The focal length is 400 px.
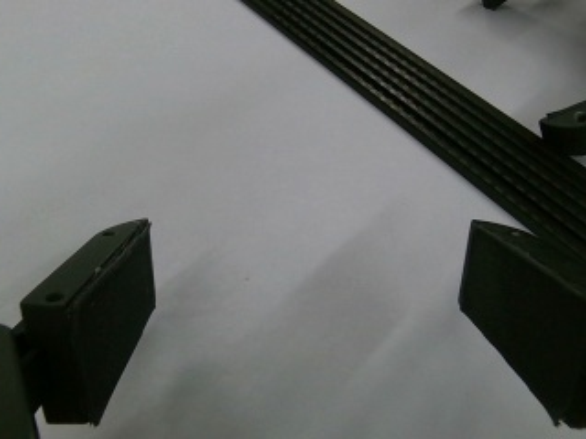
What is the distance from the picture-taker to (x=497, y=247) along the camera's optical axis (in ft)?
0.260

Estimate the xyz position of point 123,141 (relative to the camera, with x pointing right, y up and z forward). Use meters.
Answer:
(-0.057, 0.026, 0.130)

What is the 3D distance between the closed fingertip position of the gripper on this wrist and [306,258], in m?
0.010

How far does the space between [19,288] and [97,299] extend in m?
0.059

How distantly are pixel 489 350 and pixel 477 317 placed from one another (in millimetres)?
39

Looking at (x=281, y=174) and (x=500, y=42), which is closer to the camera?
(x=281, y=174)

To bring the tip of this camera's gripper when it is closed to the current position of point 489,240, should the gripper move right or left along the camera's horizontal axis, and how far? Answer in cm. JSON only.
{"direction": "right", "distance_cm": 3.5}

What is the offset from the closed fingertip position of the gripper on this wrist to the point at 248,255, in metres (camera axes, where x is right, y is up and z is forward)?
(-0.018, -0.004, 0.006)

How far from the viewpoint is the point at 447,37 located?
17.6 centimetres

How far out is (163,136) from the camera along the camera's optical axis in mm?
133

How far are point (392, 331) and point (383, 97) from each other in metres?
0.085

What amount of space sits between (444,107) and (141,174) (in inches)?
4.43

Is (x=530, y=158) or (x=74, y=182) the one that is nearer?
(x=74, y=182)

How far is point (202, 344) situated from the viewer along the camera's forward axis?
4.18 inches

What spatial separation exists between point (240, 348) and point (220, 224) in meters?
0.038

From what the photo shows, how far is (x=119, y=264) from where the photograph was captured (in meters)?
0.073

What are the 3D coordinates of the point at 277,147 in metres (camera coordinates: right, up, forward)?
(-0.006, 0.025, 0.138)

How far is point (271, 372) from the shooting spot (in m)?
0.106

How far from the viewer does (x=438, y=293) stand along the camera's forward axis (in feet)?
0.401

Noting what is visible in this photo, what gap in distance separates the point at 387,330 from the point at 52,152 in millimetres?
119

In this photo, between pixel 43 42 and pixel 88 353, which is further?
pixel 43 42

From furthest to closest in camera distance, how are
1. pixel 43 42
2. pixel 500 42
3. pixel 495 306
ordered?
pixel 500 42
pixel 43 42
pixel 495 306

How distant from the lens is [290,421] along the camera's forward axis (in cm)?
10.1

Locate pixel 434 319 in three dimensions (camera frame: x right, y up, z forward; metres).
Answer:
(0.041, -0.029, 0.118)

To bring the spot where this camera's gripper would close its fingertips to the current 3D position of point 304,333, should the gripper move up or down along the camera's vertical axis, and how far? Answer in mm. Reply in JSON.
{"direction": "down", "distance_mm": 26}

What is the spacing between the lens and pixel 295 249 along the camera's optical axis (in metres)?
0.122

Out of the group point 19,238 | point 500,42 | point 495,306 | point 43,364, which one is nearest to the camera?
point 43,364
